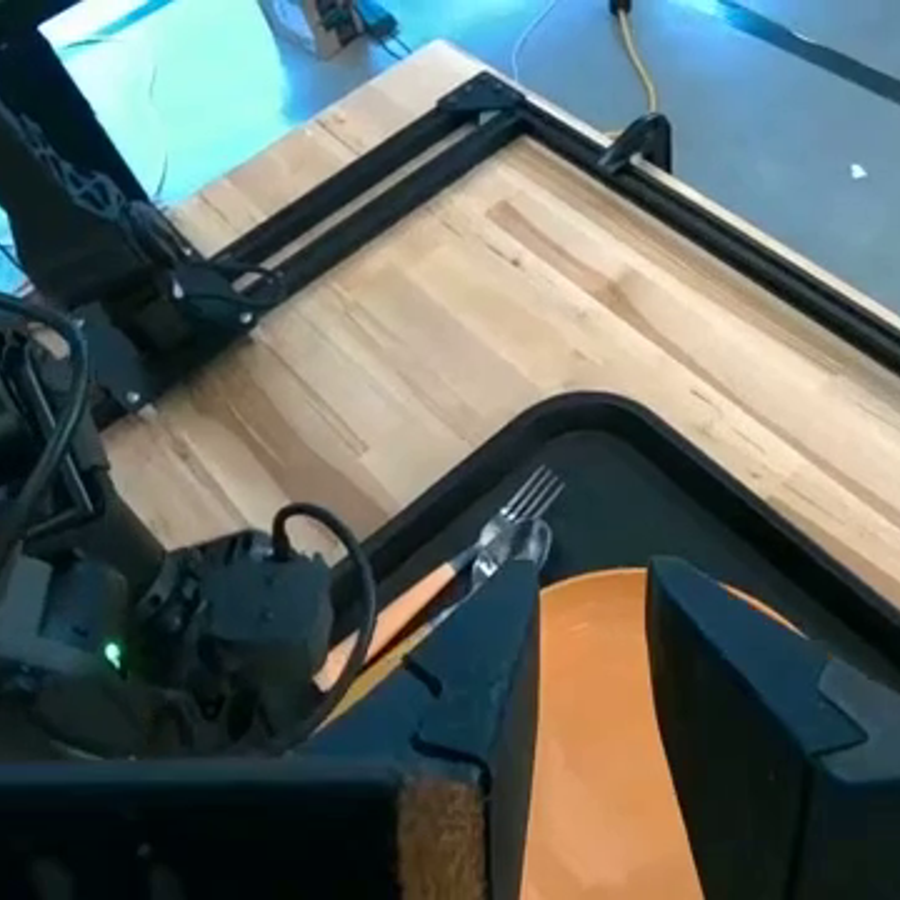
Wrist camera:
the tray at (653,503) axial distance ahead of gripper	40.6 cm
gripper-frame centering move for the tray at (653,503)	right: 7.7 cm, then down: 17.0 cm
